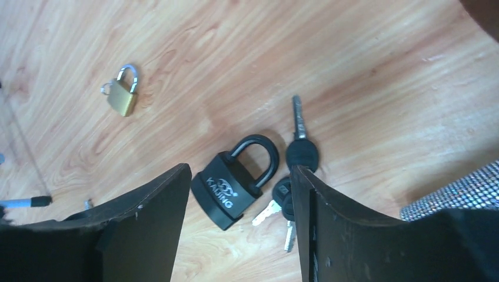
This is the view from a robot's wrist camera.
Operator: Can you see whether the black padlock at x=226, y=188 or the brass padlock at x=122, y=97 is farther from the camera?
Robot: brass padlock
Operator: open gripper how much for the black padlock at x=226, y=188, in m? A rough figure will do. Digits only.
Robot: 0.05
